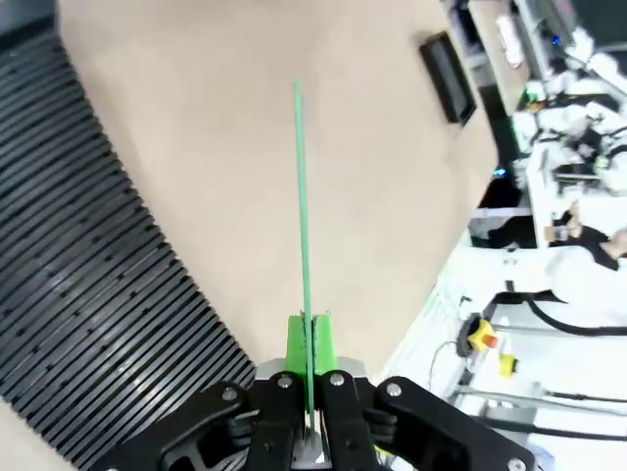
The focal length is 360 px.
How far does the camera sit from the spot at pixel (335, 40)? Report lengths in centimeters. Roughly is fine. Along the camera's viewing axis, the spot at pixel (335, 40) is 42 cm out.
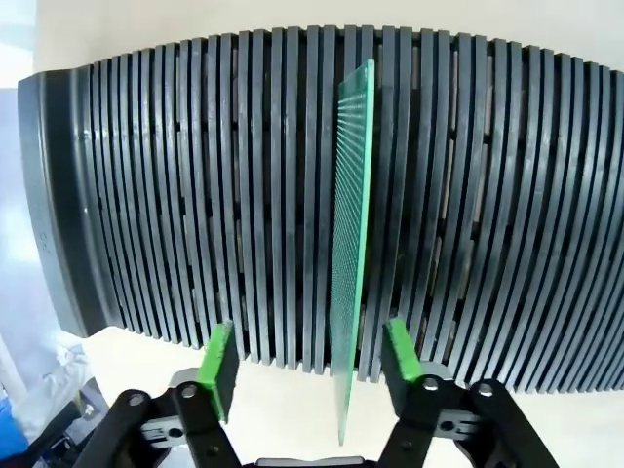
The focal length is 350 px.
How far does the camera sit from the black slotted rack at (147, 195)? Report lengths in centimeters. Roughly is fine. Along the camera's viewing axis, the black slotted rack at (147, 195) is 18 cm out.
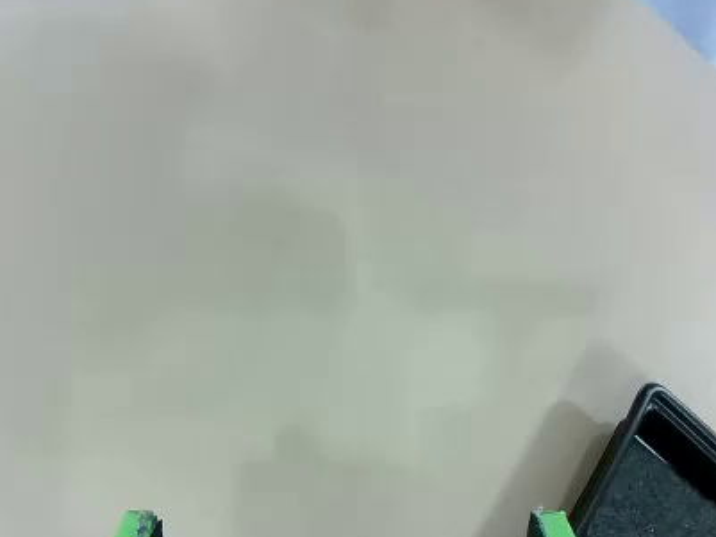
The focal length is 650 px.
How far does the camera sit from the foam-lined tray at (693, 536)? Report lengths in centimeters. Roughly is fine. Along the camera's viewing axis, the foam-lined tray at (693, 536) is 26 cm out.
